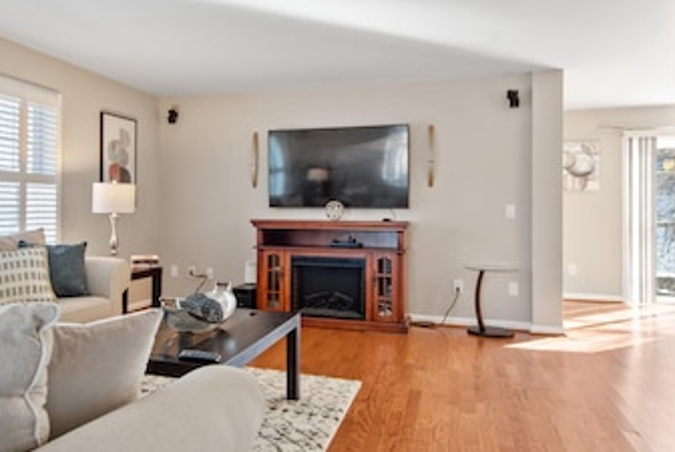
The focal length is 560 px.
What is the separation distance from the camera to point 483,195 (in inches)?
220

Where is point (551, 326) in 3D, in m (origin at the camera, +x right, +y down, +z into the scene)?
(1.81, 0.88, 5.35)

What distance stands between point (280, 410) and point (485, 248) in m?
3.21

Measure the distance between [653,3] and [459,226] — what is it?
8.03 ft

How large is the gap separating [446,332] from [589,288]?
2.95 m

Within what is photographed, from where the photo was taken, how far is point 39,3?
126 inches

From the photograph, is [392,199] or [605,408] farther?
[392,199]

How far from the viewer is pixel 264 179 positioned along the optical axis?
5965 mm

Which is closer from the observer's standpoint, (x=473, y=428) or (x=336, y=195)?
(x=473, y=428)

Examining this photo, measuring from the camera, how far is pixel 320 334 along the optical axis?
4.99 metres

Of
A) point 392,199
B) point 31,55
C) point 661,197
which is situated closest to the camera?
point 31,55

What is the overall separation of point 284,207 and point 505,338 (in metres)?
2.39

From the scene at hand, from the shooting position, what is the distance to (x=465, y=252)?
564cm

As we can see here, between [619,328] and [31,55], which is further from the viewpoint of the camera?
[619,328]

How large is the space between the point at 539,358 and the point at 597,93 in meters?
3.27

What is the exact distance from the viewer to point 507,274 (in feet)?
18.3

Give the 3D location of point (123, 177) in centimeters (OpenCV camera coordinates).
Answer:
(-215, -48, 535)

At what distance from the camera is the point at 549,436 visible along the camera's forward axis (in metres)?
2.90

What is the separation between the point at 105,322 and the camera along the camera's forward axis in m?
1.06

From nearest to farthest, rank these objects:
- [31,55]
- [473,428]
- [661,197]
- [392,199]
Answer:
[473,428] < [31,55] < [392,199] < [661,197]

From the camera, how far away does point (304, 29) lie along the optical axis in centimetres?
394

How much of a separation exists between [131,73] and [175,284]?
2.38 metres

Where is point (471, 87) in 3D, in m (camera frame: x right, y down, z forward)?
(1.20, -1.31, 5.59)
